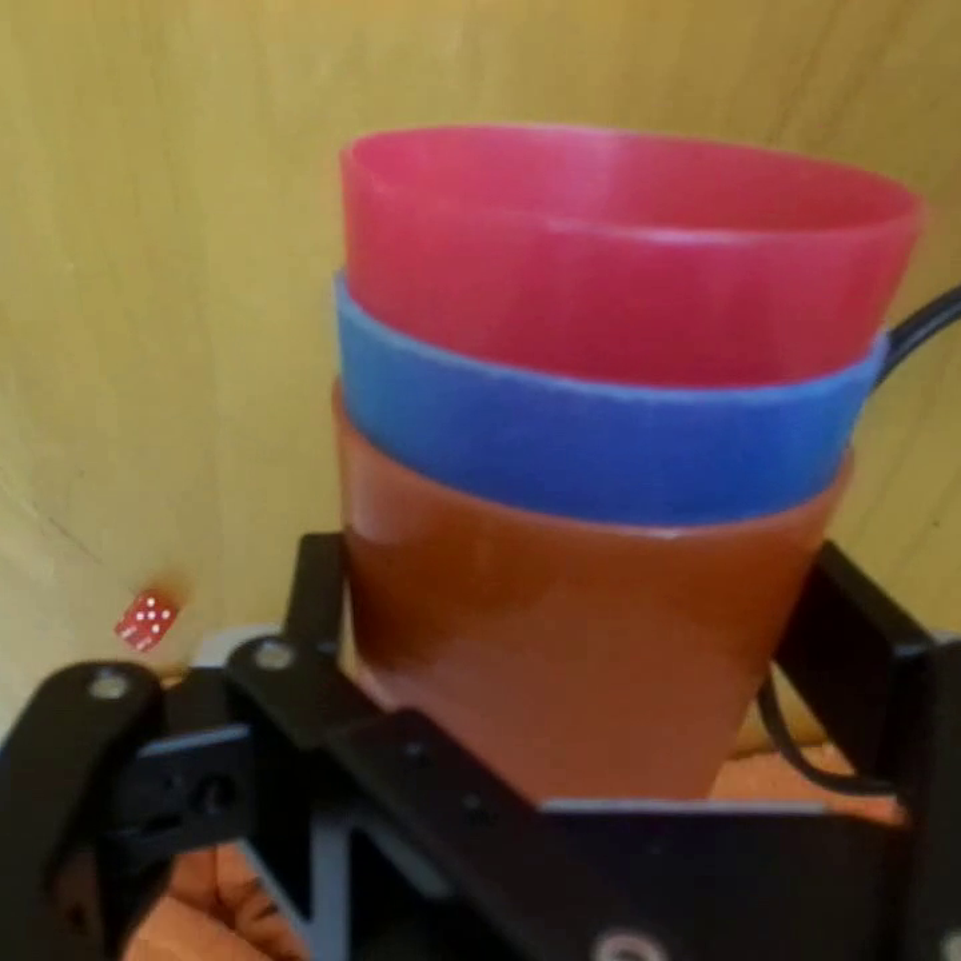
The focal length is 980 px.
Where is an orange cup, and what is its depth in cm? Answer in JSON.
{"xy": [574, 641], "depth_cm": 12.7}
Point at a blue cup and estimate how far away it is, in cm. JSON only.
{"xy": [601, 441], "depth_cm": 11.1}
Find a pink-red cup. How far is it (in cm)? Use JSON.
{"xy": [601, 300], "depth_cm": 10.3}
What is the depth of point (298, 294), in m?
0.25
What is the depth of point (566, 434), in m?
0.11
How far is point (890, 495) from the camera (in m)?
0.23
